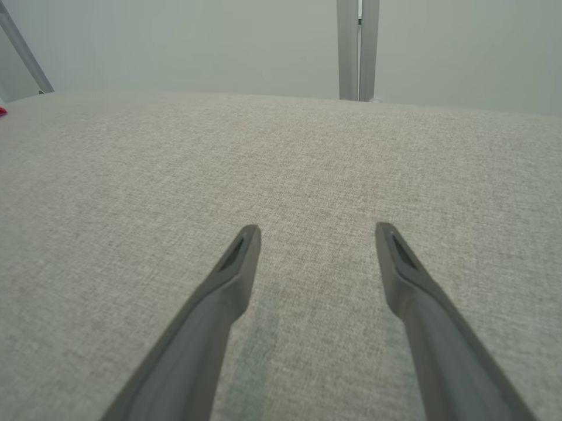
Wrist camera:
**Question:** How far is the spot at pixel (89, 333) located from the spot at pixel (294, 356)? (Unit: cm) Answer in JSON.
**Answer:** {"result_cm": 8.6}

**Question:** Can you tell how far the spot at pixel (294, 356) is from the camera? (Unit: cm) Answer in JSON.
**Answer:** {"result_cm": 10.1}

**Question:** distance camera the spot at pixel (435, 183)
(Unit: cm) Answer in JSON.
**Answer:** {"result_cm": 15.7}

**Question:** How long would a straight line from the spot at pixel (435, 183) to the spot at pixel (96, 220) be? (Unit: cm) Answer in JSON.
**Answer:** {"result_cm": 19.8}

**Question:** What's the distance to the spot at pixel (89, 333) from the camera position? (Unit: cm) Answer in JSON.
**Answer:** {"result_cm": 12.2}

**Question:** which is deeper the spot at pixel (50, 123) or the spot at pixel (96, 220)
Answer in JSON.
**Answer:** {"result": "spot at pixel (50, 123)"}

